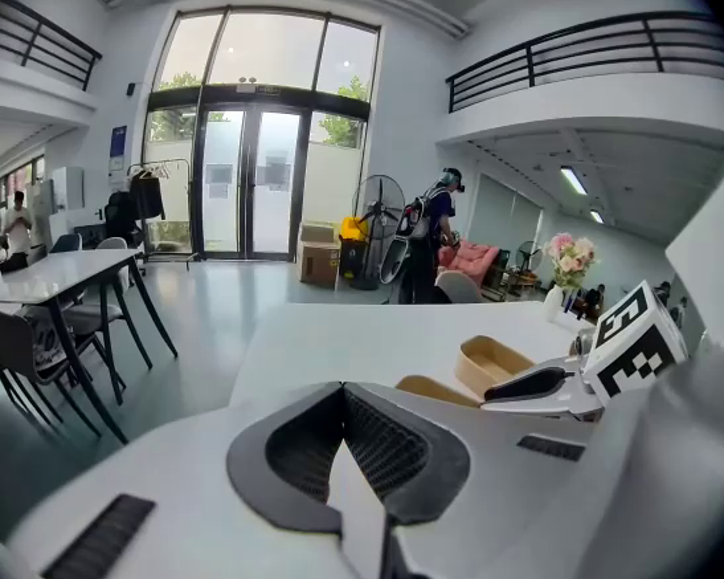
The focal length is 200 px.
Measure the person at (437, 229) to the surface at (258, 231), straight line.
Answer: About 8.5 ft.
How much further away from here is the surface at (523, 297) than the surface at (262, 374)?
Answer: About 13.1 ft.
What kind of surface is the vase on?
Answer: A white tabletop
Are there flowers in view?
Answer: Yes, there are flowers in a white vase.
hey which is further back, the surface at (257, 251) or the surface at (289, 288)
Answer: The surface at (257, 251).
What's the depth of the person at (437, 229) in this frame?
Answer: About 5.4 ft.
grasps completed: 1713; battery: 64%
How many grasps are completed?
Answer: 1713 grasps have been completed.
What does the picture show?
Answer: A gripper with black-lined jaws is held over a white table with tan containers and a vase of flowers, in a bright room with tall glass doors and a few people in the background.
